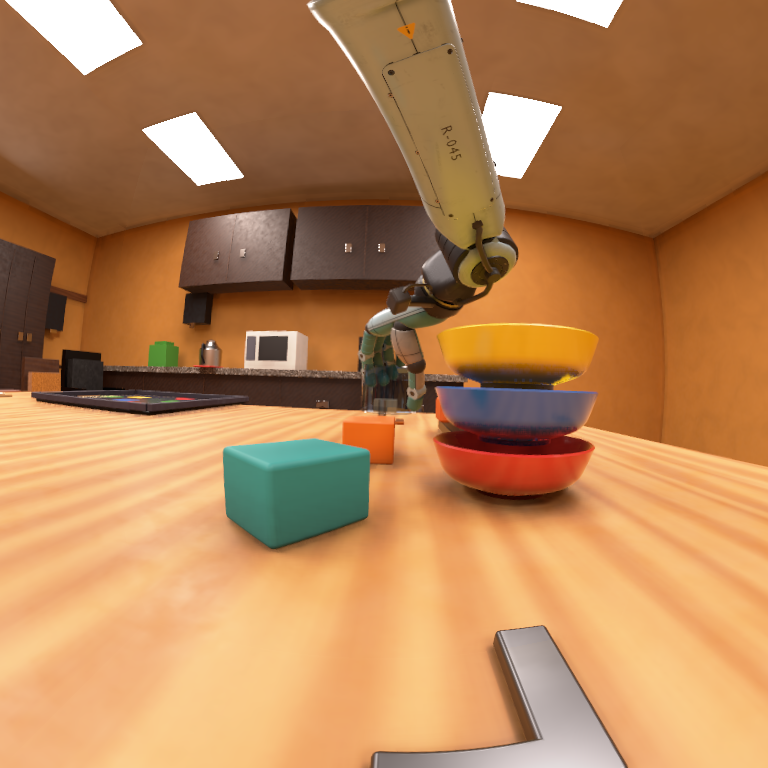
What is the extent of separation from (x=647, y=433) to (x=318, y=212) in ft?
17.079

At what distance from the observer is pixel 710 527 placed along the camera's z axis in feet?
0.505

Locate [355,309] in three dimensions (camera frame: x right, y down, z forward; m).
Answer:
(-0.341, -0.891, 4.104)

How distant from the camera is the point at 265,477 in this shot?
16.8 centimetres

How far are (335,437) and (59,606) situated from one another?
0.512 meters

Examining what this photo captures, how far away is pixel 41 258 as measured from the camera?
2.851 m

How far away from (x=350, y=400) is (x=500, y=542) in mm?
3035

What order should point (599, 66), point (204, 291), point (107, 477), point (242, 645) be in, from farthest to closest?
point (204, 291)
point (599, 66)
point (107, 477)
point (242, 645)

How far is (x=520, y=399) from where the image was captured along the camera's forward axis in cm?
23.1

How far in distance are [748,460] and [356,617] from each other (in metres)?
4.576

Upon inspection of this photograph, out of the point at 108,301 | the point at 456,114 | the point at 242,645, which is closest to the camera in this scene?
the point at 242,645

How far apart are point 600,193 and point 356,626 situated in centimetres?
471.8

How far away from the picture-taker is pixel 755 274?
6.879 ft

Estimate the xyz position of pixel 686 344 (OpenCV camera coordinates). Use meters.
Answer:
(4.069, -0.531, 3.439)

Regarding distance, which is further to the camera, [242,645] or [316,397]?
[316,397]

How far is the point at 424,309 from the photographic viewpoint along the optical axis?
41.8 centimetres

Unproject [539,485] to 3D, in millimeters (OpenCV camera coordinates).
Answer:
(115, 75, 234)

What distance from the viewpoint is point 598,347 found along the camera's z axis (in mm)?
3977

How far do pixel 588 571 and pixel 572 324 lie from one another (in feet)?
15.015

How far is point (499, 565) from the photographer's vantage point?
159 mm

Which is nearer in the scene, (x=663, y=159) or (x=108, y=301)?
(x=663, y=159)

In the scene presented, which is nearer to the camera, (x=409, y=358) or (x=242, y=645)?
(x=242, y=645)

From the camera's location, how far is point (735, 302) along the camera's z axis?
2.477 m
